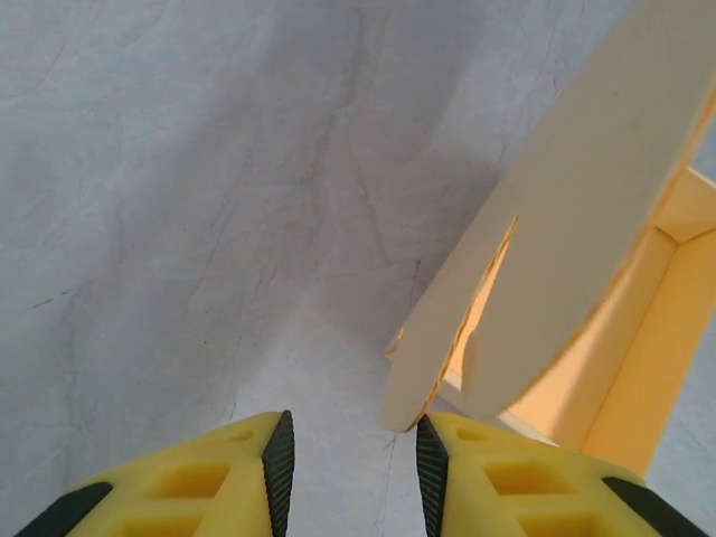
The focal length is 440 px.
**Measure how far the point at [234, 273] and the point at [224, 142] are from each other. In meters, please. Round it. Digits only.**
0.09

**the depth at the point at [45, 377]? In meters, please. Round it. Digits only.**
0.21

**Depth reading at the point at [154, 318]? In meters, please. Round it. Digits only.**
0.23

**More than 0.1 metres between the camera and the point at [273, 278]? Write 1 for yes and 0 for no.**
1

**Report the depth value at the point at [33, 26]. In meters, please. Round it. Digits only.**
0.29

